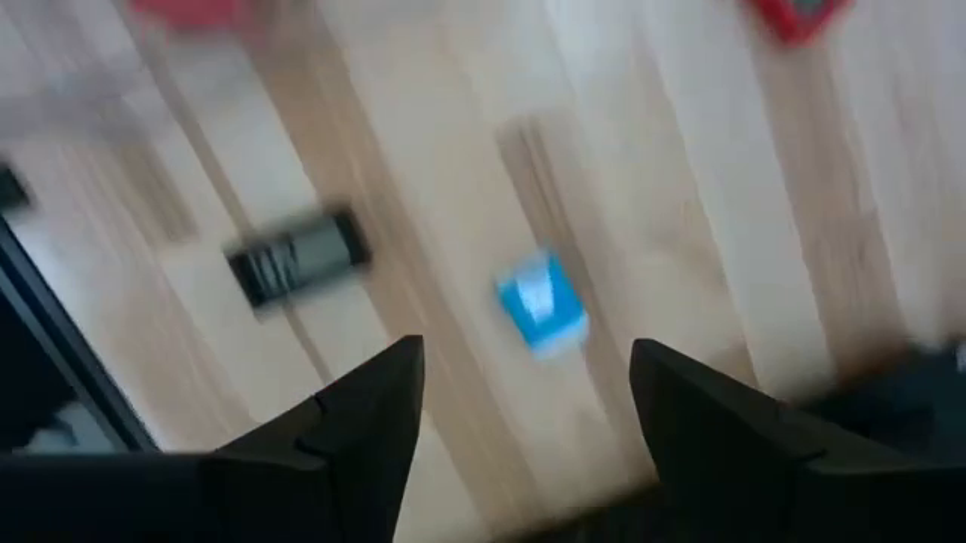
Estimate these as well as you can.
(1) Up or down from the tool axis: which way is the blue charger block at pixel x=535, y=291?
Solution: down
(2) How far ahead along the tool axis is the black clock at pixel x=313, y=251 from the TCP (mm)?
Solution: 129 millimeters
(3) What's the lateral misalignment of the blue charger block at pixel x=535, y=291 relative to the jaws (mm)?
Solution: right by 13 millimeters
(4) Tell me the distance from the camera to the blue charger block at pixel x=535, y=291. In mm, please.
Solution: 227 millimeters
